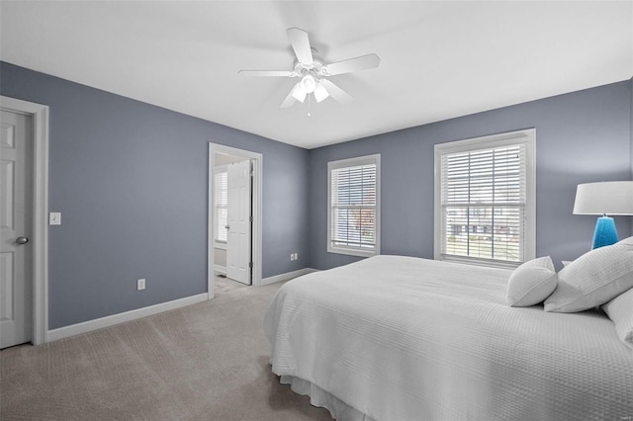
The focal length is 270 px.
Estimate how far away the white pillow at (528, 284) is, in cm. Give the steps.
Edges: (507, 281), (557, 281)
Real size ≈ 26.0 cm
Size in pixels = 557 - 507 = 50 px
Distance = focal length * real size / size in pixels = 270 * 26.0 / 50 = 140.4 cm
